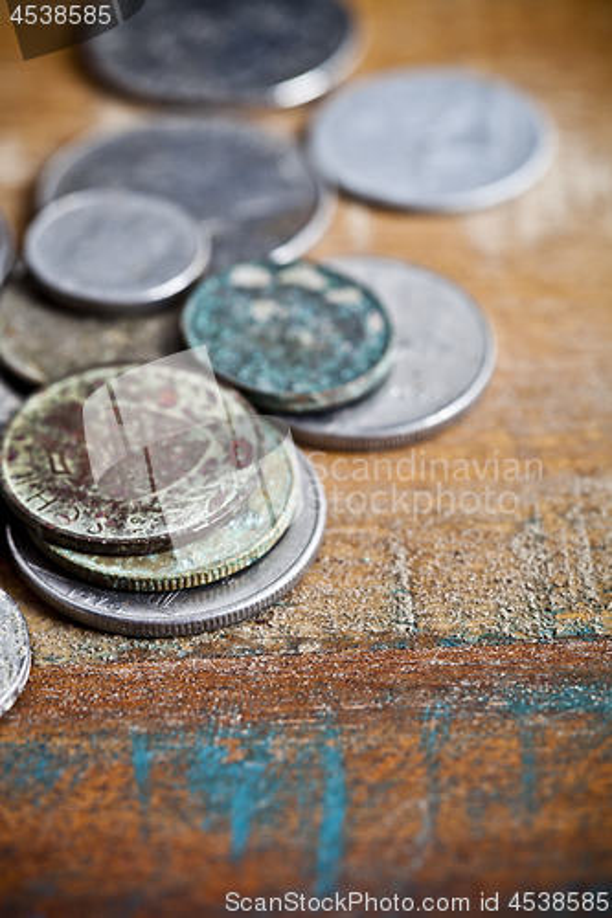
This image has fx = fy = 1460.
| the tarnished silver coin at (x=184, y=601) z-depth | 12.6 cm. |
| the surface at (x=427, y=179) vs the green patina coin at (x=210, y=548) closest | The green patina coin at (x=210, y=548). |
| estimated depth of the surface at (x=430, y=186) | 17.6 cm. |
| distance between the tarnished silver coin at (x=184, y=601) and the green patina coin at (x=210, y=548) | 0.5 cm. |
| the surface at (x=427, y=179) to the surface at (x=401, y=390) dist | 4.1 cm. |
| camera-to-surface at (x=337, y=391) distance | 14.1 cm. |
